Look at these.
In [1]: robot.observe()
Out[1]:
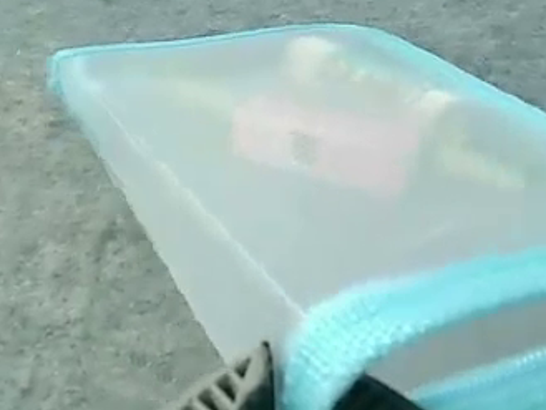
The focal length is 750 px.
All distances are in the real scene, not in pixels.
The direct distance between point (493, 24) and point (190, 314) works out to 170 mm.
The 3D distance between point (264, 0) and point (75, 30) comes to 75 mm.
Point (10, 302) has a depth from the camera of 231 mm.
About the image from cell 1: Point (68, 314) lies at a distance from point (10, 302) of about 18 mm.
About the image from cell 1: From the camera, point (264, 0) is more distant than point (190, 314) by 90 mm.
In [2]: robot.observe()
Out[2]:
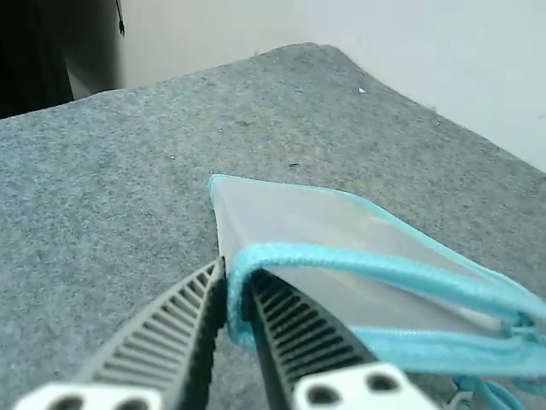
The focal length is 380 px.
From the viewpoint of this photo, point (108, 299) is 227 mm away.
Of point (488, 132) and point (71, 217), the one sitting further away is point (488, 132).
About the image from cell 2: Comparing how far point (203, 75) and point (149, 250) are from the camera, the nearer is point (149, 250).
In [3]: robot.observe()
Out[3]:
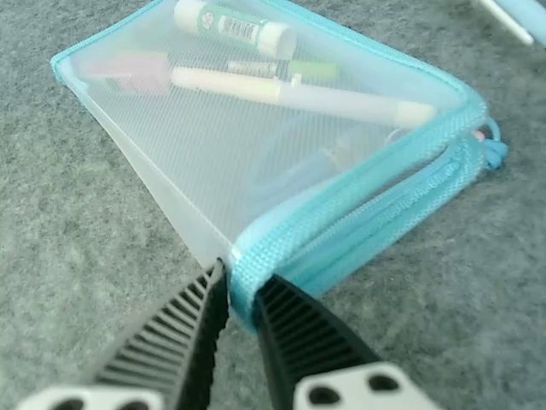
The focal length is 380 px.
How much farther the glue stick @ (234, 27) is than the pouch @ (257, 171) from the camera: 44 mm.
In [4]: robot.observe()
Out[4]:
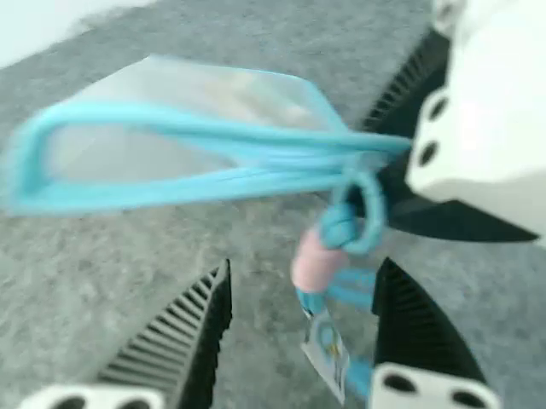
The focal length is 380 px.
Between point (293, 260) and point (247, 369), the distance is 59 mm.
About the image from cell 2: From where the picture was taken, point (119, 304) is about 225 mm away.
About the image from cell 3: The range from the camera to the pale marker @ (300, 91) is 184 mm.
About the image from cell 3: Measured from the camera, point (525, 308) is 142 mm away.
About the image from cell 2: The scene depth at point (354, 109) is 391 mm.
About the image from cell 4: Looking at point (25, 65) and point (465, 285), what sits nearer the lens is point (465, 285).
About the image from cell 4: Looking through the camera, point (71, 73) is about 335 mm away.
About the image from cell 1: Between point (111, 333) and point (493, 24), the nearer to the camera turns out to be point (111, 333).
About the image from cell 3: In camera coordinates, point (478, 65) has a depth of 183 mm.
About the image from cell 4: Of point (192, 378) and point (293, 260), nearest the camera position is point (192, 378).
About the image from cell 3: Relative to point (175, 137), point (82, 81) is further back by 30 mm.
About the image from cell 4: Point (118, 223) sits 240 mm from the camera.
